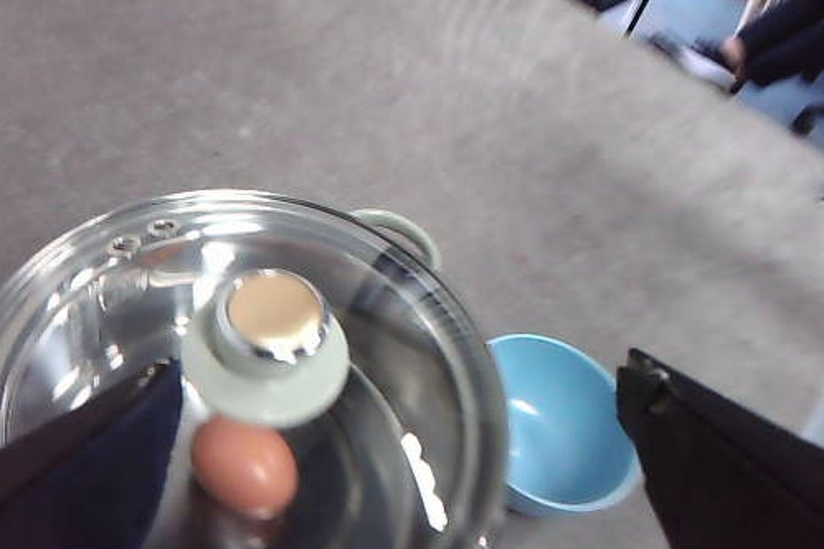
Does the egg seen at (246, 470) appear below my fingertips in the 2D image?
yes

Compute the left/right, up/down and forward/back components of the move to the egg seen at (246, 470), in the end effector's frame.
left by 77 millimetres / down by 172 millimetres / forward by 192 millimetres

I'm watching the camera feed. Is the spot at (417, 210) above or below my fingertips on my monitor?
above

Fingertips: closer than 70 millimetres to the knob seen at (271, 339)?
no

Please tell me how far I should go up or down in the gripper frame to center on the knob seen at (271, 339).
down by 76 millimetres

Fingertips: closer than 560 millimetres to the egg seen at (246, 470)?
yes

